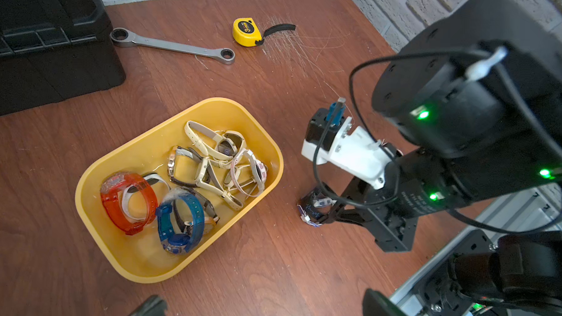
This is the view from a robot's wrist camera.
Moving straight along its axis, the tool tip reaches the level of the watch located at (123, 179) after 17.4 centimetres.
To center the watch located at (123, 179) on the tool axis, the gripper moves 18.4 centimetres left and 3.4 centimetres down.
